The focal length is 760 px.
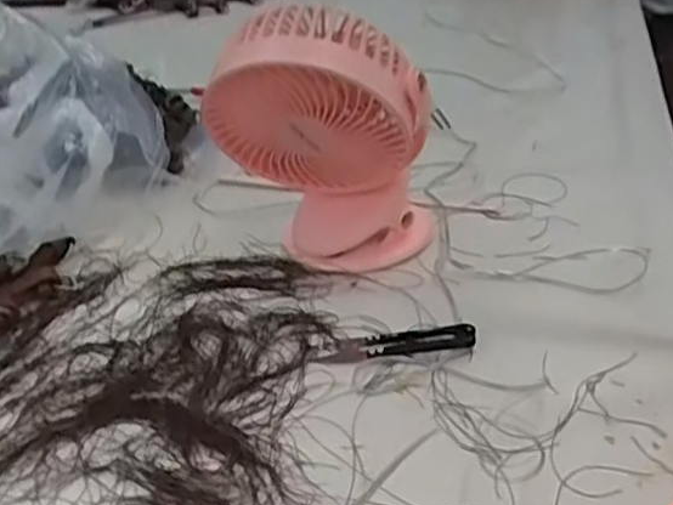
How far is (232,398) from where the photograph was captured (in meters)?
0.446

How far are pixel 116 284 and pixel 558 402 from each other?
0.998ft

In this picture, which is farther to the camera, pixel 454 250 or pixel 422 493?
pixel 454 250

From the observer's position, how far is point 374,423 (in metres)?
0.425

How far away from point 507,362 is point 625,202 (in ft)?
0.587

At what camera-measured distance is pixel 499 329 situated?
487 mm

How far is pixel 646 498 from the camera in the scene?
382 millimetres

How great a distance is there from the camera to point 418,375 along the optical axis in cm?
45.8

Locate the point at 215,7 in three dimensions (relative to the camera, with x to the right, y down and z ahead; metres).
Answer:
(-0.167, -0.339, 1.058)

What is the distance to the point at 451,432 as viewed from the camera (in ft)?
1.363

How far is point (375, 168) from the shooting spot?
1.655ft

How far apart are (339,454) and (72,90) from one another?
13.39 inches

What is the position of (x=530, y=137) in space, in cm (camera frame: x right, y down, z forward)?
(17.5, -10.4, 69.5)

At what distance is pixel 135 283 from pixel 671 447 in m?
0.351

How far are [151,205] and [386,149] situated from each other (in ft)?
0.702

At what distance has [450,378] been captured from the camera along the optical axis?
453mm

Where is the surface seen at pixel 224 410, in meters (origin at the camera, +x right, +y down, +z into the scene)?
(-0.065, 0.091, 0.436)

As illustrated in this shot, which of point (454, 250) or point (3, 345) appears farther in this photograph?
point (454, 250)

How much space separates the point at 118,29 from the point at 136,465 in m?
0.783

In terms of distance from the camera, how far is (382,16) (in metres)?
1.025

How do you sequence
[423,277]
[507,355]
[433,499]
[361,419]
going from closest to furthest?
1. [433,499]
2. [361,419]
3. [507,355]
4. [423,277]

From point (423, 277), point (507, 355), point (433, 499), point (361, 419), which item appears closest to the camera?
point (433, 499)

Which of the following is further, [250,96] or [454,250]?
[454,250]
